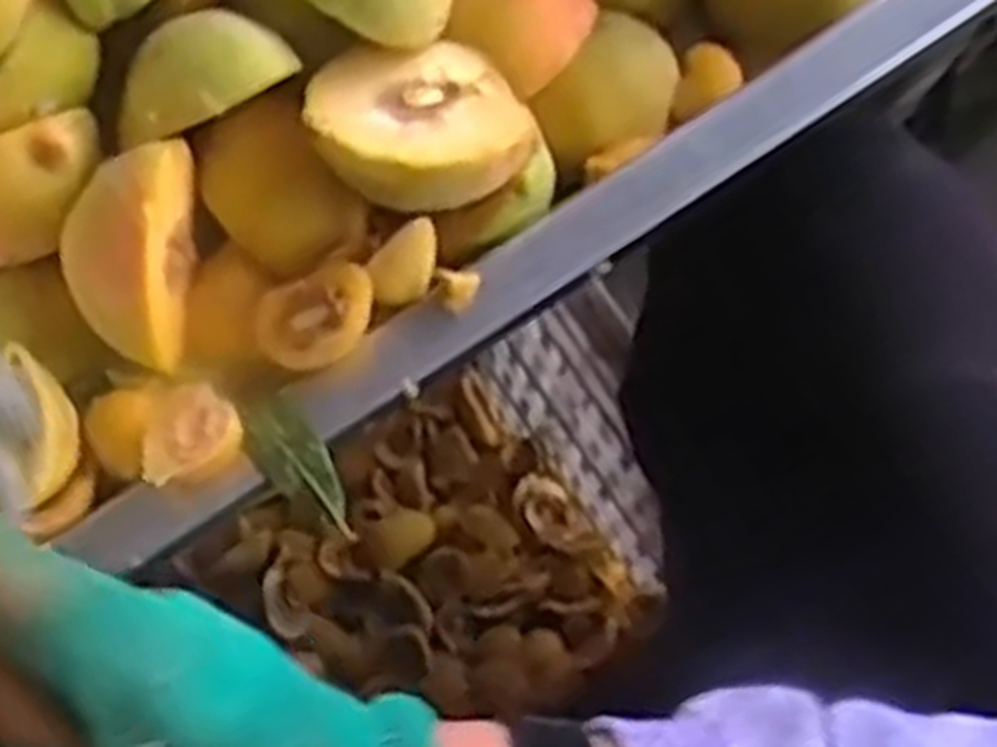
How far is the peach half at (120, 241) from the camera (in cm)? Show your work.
Opposite edges: (169, 140), (136, 365)
Actual size ≈ 6.6 cm
Apparent size = √((169 - 136)² + (365 - 140)²) = 227 px
Focal length ≈ 1340 px
Depth = focal length × actual size / apparent size = 1340 × 6.6 / 227 = 39.0 cm
